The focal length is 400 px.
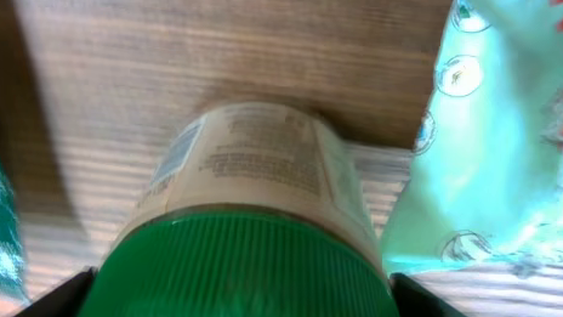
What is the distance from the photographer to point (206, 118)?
0.408 ft

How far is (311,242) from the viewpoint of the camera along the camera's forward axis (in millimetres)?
77

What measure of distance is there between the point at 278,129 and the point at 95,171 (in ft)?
0.26

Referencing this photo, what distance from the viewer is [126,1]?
4.53 inches

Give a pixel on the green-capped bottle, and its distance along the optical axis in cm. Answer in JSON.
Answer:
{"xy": [246, 167], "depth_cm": 9.2}

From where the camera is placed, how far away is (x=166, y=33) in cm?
12.0

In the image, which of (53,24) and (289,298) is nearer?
(289,298)

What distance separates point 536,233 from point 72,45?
139mm

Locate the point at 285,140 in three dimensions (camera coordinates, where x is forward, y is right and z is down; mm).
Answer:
(110, 1, -5)

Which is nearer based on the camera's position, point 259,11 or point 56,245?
point 259,11

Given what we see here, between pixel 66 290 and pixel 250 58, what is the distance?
0.270 feet

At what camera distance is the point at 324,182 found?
99 mm

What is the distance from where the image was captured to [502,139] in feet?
0.31

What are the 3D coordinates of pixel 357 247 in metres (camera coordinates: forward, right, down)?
(0.085, 0.016, 0.018)

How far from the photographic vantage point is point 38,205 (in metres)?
0.15

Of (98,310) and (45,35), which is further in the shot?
(45,35)

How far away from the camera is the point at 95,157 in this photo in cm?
14.2

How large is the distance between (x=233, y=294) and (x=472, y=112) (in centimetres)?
7.2
